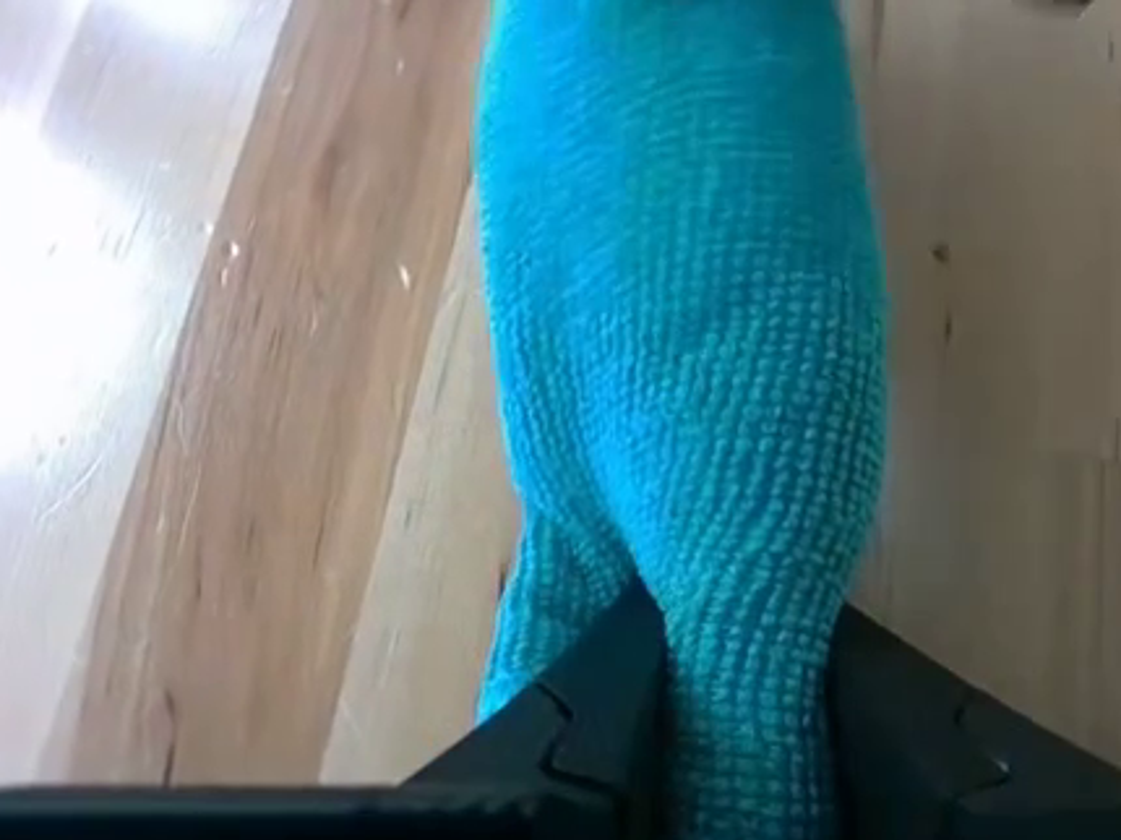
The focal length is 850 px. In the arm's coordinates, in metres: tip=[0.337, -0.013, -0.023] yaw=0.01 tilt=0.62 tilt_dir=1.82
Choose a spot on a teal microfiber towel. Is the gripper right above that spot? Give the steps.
Teal microfiber towel: at (684, 256)
Going straight down, the gripper lands at: (741, 624)
Error right in the image ≈ -0.002 m
Error up in the image ≈ 0.036 m
Image right, in the arm's axes = (cos(yaw), sin(yaw)) = (cos(0.01), sin(0.01)) = (1.000, 0.010)
Image up, in the arm's axes = (-sin(yaw), cos(yaw)) = (-0.010, 1.000)
Move = error right × image right + error up × image up = -0.002 × (1.000, 0.010) + 0.036 × (-0.010, 1.000) = (-0.002, 0.036) m
New position = tip + move = (0.337, -0.013) + (-0.002, 0.036) = (0.335, 0.023) m
Length of the move = √((-0.002)² + 0.036²) = 0.036 m
Lined up (within 0.02 m)? 0.036 ≥ 0.02, so no
